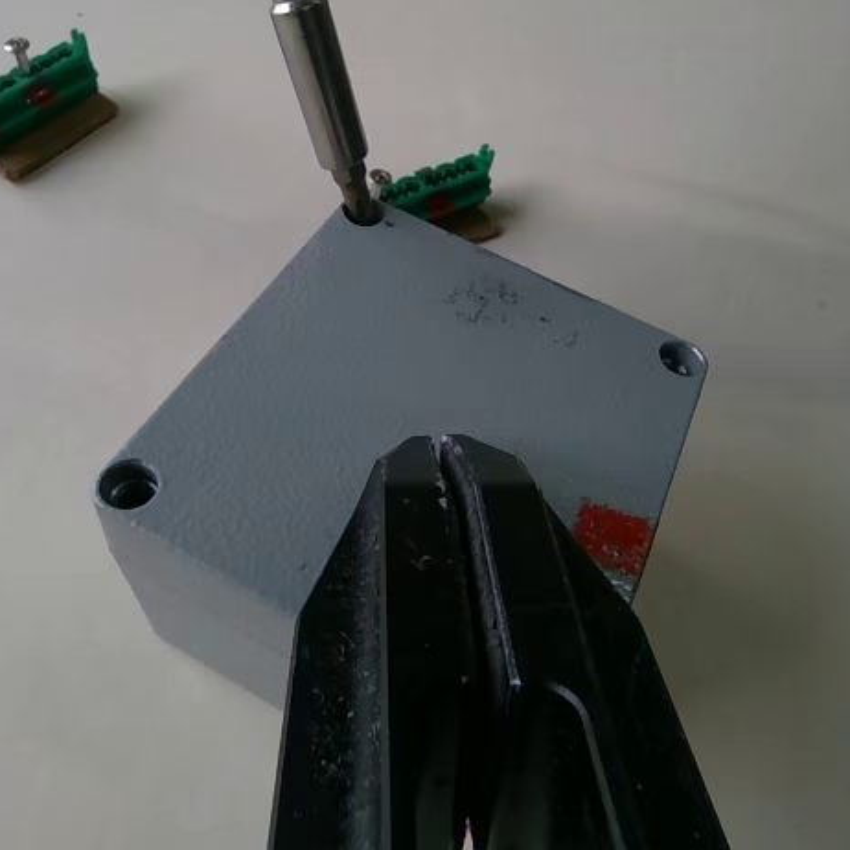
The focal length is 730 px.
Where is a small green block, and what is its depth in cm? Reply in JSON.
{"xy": [453, 186], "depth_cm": 20.7}
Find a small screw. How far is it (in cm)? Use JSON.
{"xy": [17, 45], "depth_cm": 20.1}
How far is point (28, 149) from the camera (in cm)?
21.1
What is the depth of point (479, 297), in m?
0.128
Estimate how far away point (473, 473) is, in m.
0.088
